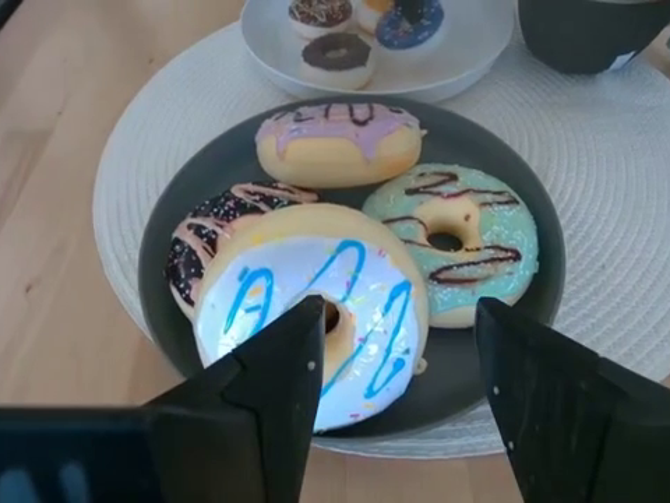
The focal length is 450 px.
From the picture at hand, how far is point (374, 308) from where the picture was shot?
148mm

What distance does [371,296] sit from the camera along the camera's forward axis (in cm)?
14.8

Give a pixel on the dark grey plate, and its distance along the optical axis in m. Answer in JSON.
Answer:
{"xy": [166, 222], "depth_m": 0.227}

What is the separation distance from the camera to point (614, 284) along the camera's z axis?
0.21 m

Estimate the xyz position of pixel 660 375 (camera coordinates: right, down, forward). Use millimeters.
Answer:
(138, 52, 182)

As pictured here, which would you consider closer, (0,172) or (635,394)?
(635,394)

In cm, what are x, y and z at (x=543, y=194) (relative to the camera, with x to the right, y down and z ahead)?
(9.9, -2.7, 20.8)

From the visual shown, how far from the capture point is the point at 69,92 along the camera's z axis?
12.81 inches

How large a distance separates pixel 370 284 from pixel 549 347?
0.250ft

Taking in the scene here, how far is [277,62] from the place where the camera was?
0.30 metres

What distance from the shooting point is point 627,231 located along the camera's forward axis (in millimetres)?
223

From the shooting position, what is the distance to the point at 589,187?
9.49 inches

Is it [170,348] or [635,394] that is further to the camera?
[170,348]

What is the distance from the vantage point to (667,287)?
205 mm

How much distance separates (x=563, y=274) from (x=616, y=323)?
41 millimetres

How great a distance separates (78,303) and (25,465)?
21.3cm

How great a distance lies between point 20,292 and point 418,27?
288 mm

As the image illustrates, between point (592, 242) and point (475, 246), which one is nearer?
point (475, 246)
